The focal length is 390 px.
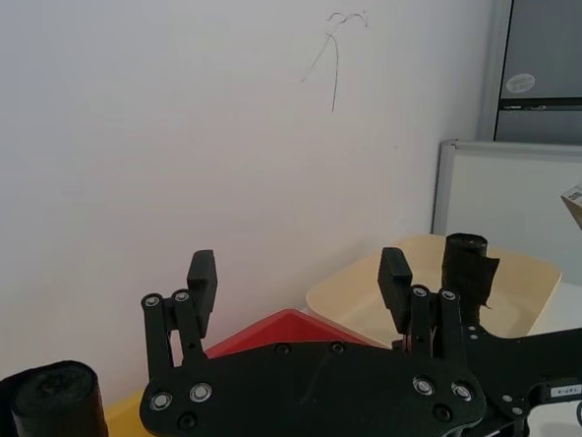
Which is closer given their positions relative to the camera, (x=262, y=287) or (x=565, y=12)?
(x=262, y=287)

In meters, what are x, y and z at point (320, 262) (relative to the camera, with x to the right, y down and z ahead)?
(0.051, 0.075, 0.664)

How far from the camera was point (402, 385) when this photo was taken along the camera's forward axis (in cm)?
11.1

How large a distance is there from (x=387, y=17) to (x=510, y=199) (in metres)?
0.515

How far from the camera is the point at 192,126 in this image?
0.412m

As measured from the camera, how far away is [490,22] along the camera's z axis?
1122mm

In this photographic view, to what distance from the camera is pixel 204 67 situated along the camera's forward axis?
412 millimetres

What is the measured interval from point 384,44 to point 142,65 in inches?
19.04

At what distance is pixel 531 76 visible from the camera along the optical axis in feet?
3.700

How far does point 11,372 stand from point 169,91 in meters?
0.279

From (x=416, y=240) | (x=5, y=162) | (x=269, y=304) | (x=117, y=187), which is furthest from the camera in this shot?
(x=416, y=240)

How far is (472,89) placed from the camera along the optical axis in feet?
3.590

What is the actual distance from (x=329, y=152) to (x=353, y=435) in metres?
0.558

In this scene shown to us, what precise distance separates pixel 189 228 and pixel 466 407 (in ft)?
1.199

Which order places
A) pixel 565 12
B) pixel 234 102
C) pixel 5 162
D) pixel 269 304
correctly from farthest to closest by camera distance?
1. pixel 565 12
2. pixel 269 304
3. pixel 234 102
4. pixel 5 162

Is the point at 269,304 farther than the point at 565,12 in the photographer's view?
No

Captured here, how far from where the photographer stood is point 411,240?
810 millimetres

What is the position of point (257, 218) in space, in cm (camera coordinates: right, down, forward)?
(-4.5, 0.1, 51.9)

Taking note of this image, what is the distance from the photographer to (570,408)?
0.492 metres

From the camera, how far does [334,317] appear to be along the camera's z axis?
23.76 inches

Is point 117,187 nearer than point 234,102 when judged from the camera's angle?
Yes

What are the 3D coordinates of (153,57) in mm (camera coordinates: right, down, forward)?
(-129, -151, 364)

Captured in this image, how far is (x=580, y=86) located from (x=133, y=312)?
1256 mm
